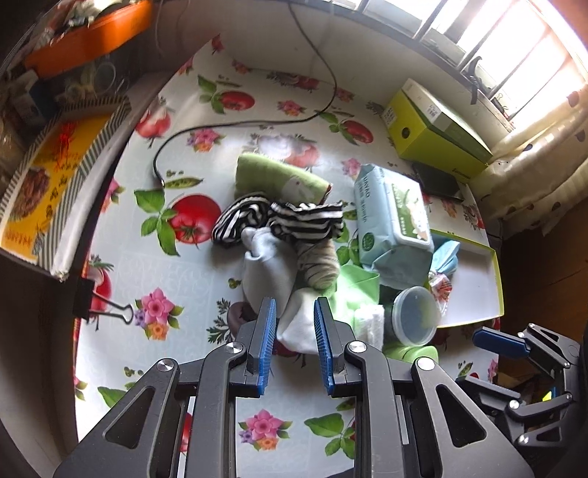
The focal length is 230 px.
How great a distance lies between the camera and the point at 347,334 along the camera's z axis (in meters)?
0.091

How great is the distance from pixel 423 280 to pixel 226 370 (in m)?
0.285

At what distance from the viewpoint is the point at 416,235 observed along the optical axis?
247mm

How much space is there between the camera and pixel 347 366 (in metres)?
0.074

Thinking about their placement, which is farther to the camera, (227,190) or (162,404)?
(227,190)

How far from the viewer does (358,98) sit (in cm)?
45.2

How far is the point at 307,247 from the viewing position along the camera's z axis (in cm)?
23.2

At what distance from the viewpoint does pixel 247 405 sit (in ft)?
0.643

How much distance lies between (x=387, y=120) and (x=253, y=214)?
412mm

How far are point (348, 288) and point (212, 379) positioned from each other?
20.2cm

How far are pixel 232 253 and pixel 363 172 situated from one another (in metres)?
0.216

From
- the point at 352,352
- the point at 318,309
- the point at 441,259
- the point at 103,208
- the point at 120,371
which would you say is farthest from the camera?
the point at 441,259

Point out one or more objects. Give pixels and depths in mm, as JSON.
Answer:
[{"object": "rumpled white cloth", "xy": [300, 324], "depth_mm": 204}]

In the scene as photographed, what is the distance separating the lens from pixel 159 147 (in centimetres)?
26.6

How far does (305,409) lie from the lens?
208mm

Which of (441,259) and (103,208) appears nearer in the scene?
(103,208)

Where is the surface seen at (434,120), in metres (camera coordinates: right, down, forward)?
(0.258, -0.230, 0.302)

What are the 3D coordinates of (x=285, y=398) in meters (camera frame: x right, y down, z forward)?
(-0.007, 0.167, 0.209)
